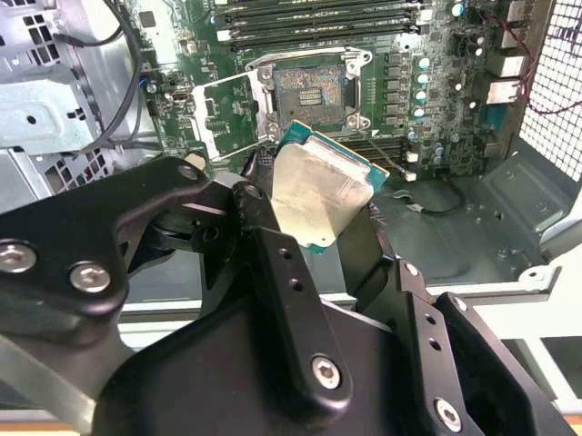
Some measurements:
Q1. Which one is closer to the lens, pixel column 39, row 336 or the spot at column 227, row 113, in this image?
A1. pixel column 39, row 336

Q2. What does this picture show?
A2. A black robotic gripper holds a processor with a metallic top above a green motherboard inside an open computer case.

Q3. Give the depth of pixel column 181, row 129 relative to the camera. Give it in centimeters.
A3. 32.8

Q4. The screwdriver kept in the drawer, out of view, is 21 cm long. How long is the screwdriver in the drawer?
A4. The screwdriver is 21 cm long.

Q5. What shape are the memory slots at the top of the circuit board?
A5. Long, narrow and straight

Q6. Note to self: check how much farther pixel column 136, row 135 is from the camera than pixel column 28, row 104. Give it in centimeters.
A6. 11.4

